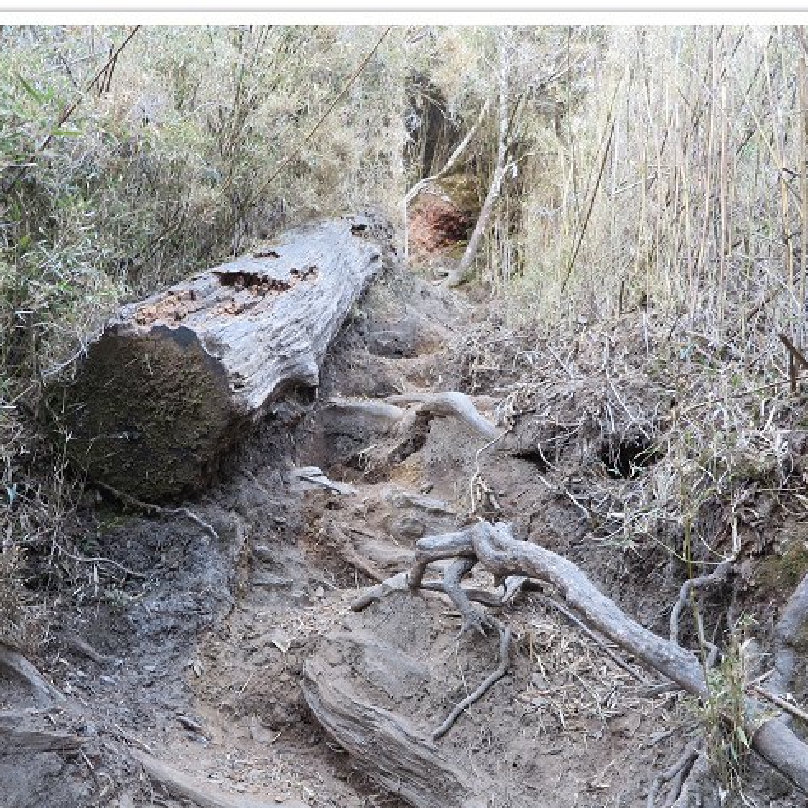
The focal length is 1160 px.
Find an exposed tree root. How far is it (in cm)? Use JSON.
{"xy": [644, 650], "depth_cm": 216.6}
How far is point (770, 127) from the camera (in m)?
2.704
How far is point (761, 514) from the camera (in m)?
2.316
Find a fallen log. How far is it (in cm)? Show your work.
Location: (213, 357)
Edge pixels: (74, 463), (380, 222)
Apparent size = √((380 − 74)² + (463 − 222)²) = 390 px
Actual size ≈ 94.9 cm
Depth = focal length × actual size ÷ apparent size = 1160 × 94.9 ÷ 390 = 282.3 cm
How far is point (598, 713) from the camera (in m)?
2.346
